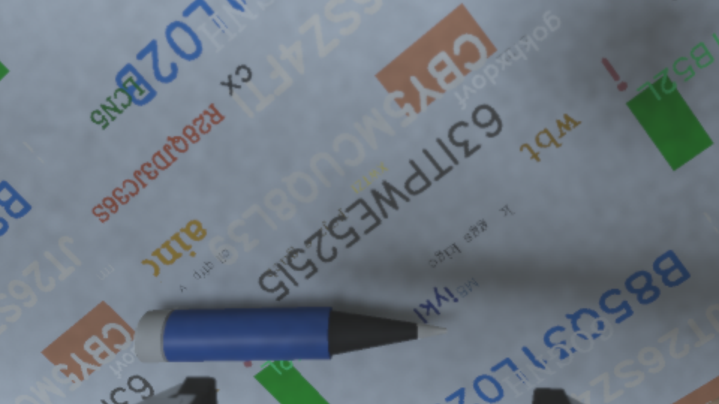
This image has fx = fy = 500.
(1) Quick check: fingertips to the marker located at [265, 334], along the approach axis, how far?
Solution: ~0.050 m.
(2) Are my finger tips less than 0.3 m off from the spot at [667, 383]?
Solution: Yep.
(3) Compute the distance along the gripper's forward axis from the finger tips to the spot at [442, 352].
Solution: ~0.065 m.
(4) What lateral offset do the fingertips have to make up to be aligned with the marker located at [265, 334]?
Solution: Left 0.035 m.
